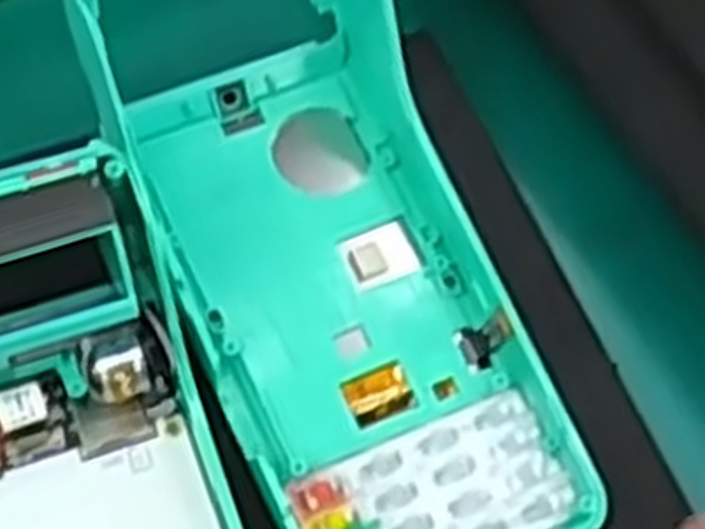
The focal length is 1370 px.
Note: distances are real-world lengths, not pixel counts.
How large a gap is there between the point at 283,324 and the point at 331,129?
60mm

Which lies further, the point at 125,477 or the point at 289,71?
the point at 289,71

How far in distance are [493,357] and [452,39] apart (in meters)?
0.10

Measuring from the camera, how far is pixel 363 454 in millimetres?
336

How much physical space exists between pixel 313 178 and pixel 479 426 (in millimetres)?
81

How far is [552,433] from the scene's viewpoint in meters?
0.34

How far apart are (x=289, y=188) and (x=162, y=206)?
0.03 m

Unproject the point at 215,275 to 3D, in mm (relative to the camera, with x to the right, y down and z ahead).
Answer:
(-35, 3, 350)

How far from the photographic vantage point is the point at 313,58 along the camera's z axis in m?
0.38

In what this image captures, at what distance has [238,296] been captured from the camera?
0.35 meters

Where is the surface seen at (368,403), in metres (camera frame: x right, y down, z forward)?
(0.004, 0.035, 0.343)

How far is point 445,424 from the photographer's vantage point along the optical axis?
13.42 inches

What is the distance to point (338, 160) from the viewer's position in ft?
1.22

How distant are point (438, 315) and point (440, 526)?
5.5 cm

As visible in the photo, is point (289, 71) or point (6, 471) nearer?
point (6, 471)

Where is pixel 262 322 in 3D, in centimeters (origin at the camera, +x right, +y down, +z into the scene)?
(-2.3, 1.5, 34.8)

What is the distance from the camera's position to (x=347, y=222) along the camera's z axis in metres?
0.36

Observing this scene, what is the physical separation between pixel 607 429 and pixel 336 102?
0.11m

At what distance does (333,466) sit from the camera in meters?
0.33

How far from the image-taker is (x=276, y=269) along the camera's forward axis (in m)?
0.35
